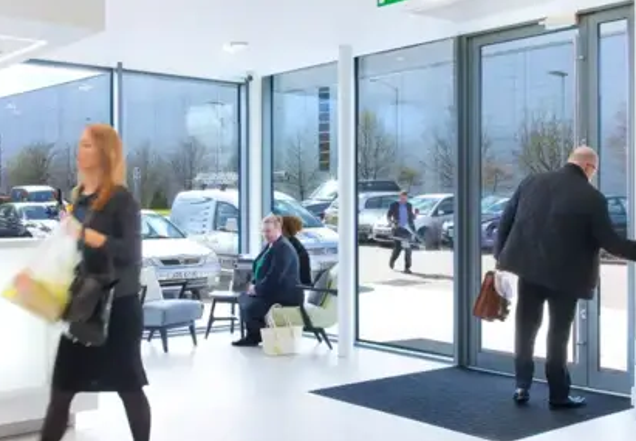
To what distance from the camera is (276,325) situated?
7661 millimetres

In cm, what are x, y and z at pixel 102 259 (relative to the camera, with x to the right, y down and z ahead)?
(-84, 15, 342)

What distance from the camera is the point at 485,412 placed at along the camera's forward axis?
5.37 meters

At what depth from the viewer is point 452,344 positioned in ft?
24.0

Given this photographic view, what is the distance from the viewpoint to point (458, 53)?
7069mm

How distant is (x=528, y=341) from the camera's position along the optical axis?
5675 millimetres

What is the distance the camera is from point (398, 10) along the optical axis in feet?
20.3

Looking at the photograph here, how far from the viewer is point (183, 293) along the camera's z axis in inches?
334

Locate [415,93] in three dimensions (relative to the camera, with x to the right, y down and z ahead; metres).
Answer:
(0.85, -1.10, 7.60)

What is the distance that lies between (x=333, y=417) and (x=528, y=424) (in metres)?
1.15

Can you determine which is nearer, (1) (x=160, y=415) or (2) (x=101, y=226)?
(2) (x=101, y=226)

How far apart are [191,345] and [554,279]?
149 inches

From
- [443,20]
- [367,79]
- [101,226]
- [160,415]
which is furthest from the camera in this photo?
[367,79]

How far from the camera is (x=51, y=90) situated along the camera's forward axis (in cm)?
817

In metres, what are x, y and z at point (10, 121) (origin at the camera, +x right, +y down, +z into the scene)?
(-2.76, -0.89, 7.87)

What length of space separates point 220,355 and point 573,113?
3.51m

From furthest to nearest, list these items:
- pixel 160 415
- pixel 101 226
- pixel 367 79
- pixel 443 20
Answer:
pixel 367 79, pixel 443 20, pixel 160 415, pixel 101 226

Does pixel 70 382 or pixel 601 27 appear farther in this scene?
pixel 601 27

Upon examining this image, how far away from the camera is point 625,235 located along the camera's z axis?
236 inches

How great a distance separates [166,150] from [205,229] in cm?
94

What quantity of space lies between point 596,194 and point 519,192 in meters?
0.53

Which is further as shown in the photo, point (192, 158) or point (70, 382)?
point (192, 158)

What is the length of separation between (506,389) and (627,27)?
263 cm
